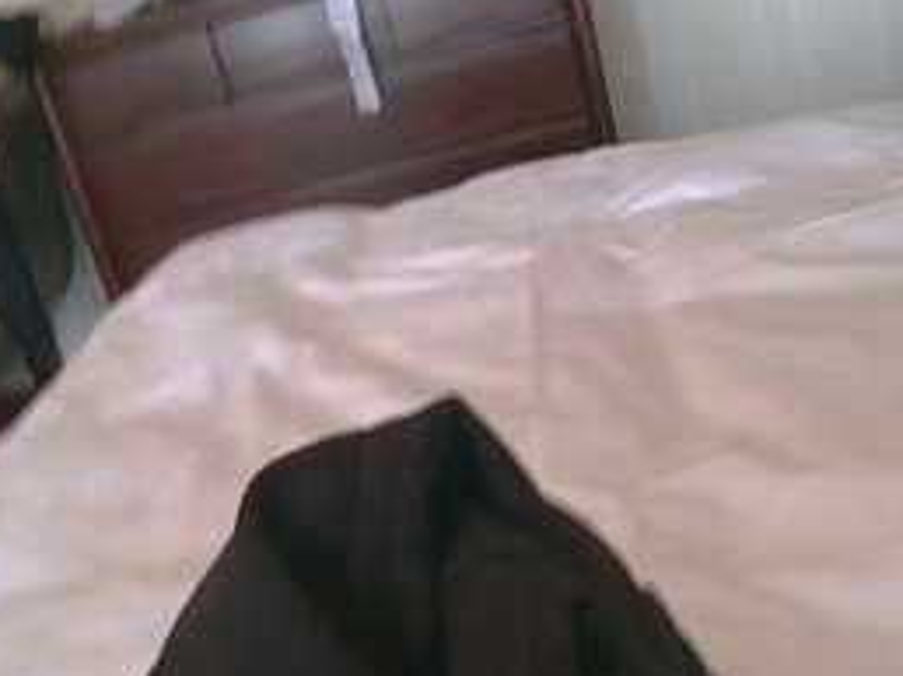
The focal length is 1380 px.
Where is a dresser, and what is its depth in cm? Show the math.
Position in the image: (208, 113)
Edge pixels: (67, 171), (586, 12)
Apparent size = √((586 − 67)² + (171 − 12)²) = 543 px
Real size ≈ 115.0 cm
Depth = focal length × real size / apparent size = 1380 × 115.0 / 543 = 292.3 cm
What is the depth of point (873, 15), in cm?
325.6
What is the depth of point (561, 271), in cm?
105.4
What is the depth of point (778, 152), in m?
1.277
